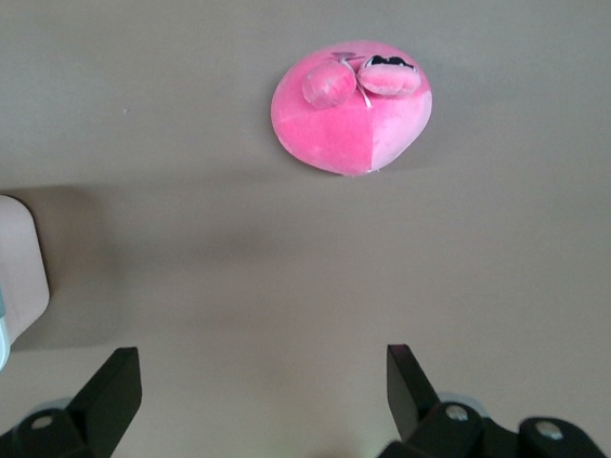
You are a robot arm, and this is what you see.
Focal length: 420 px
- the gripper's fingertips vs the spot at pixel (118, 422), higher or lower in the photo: higher
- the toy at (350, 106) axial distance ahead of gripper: 27.0 cm
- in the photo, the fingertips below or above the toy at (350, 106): below
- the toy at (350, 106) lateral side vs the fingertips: right
